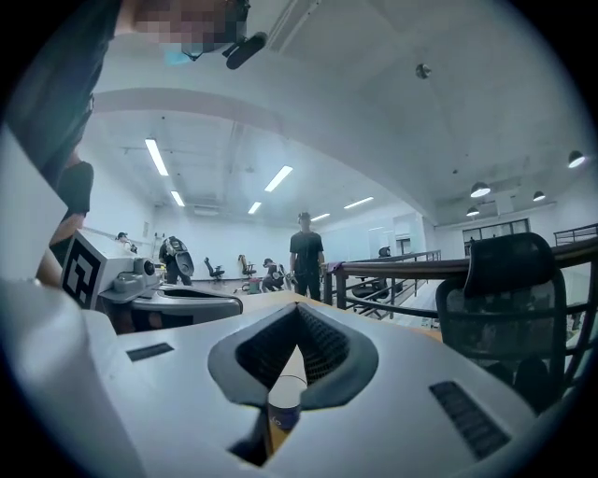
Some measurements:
The additional distance from the camera to pixel [231, 178], beyond pixel [308, 236], is one hundred seventy centimetres.
From pixel [231, 178] to pixel [308, 236] it is three hundred twenty centimetres.
Looking at pixel [418, 313] and pixel [312, 117], what sits nearer the lens is pixel [418, 313].
The vector from pixel [312, 117] to pixel [418, 313] has a length of one hundred sixty-six centimetres.
The distance between the lens and pixel [302, 157] is three hundred eleven centimetres.
The z-distance from the camera to pixel [288, 152] is two hundred ninety-six centimetres.
Seen from the camera, pixel [307, 143] lies at a depth of one hundred twenty-eight centimetres.
